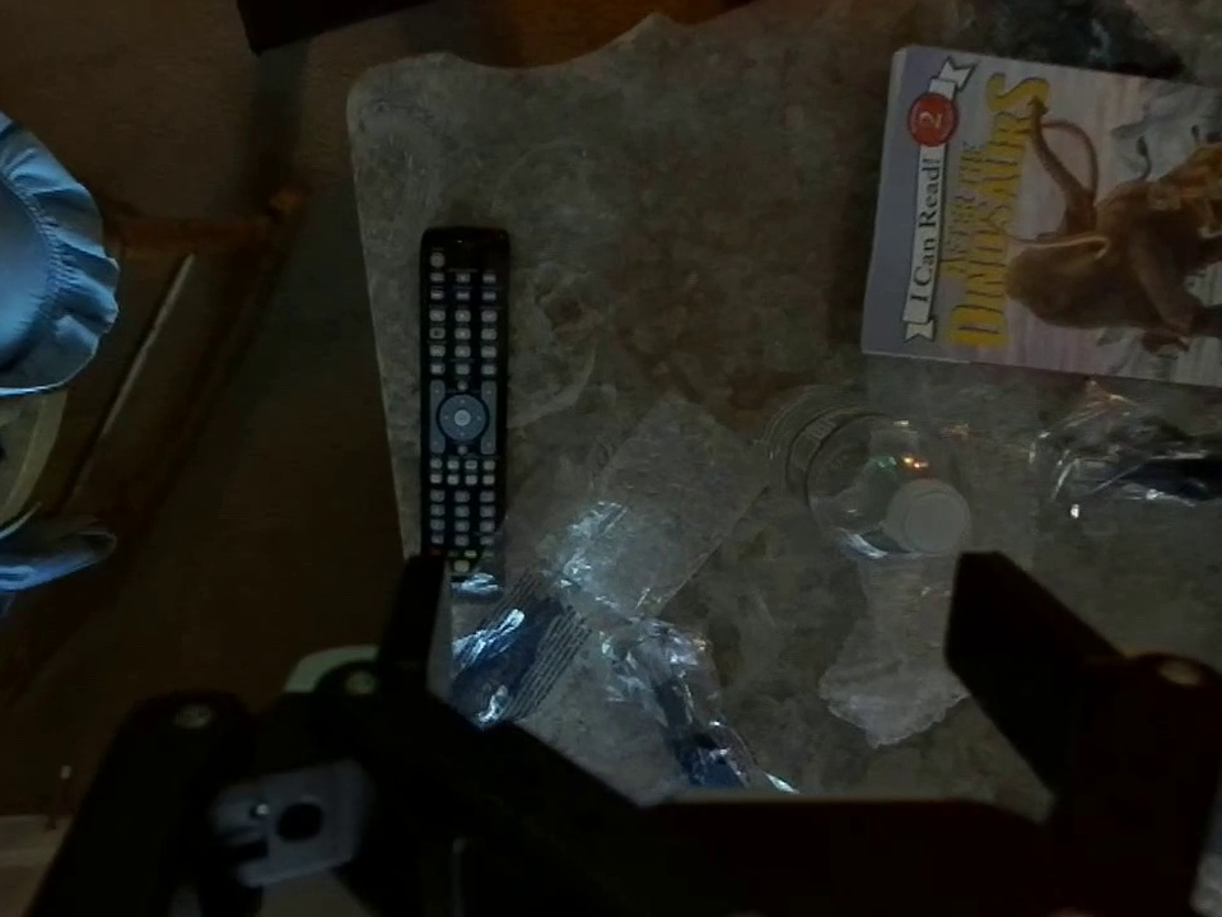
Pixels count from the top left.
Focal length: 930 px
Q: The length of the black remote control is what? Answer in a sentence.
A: That's around 0.193 m.
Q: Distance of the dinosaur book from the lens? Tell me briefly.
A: Estimated at 0.490 m.
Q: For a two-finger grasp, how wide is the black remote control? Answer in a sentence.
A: My estimate is 0.046 m.
